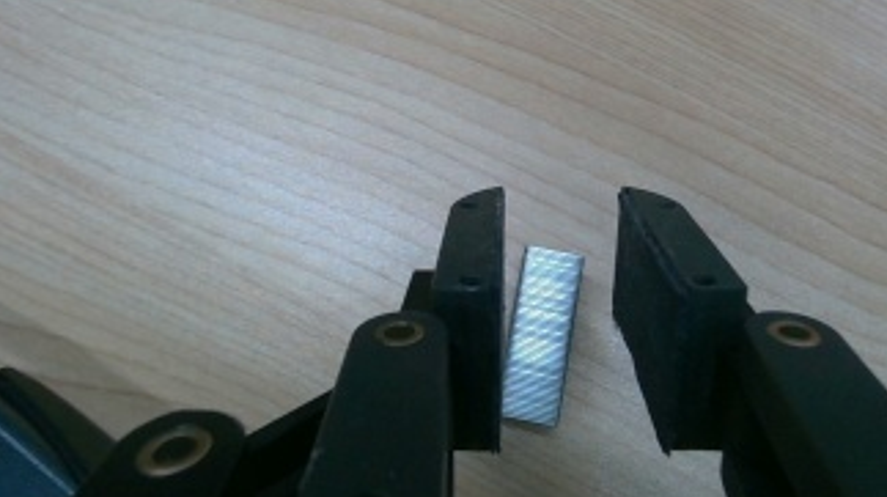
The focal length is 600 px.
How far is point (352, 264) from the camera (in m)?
0.13
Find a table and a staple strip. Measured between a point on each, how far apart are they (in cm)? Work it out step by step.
Table: pixel (759, 37), depth ≈ 15.9 cm
Staple strip: pixel (545, 333), depth ≈ 12.0 cm
Offset in the image plane ≈ 9.2 cm
Depth offset = 15.9 - 12.0 = 3.9 cm
Straight-line distance = √(offset in the image plane² + depth offset²) = √(9.2² + 3.9²) = 10.0 cm
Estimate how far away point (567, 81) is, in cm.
15.1
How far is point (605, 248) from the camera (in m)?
0.14
